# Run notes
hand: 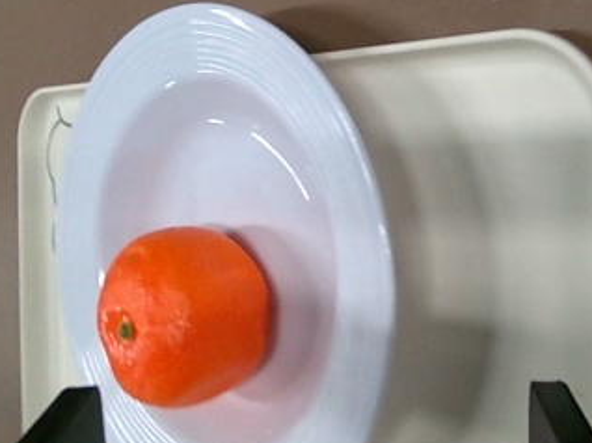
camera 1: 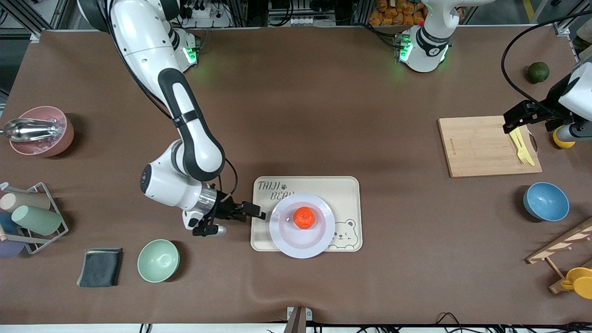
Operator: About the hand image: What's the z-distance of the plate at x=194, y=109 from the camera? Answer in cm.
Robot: 33.3
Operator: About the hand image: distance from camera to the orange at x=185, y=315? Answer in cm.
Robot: 27.6
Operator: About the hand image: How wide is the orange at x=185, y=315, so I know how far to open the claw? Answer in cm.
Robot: 6.9
